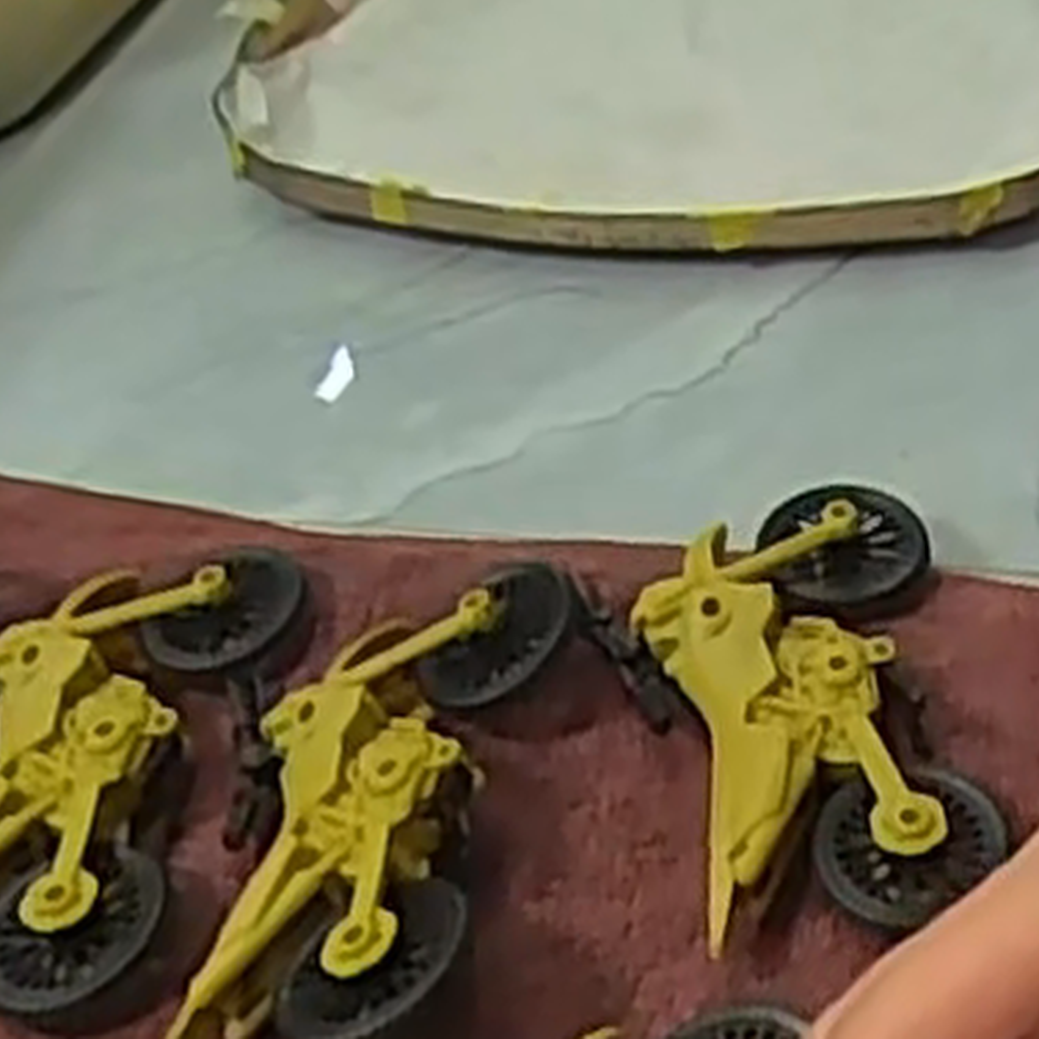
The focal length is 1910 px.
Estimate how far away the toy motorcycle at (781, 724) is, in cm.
40.2
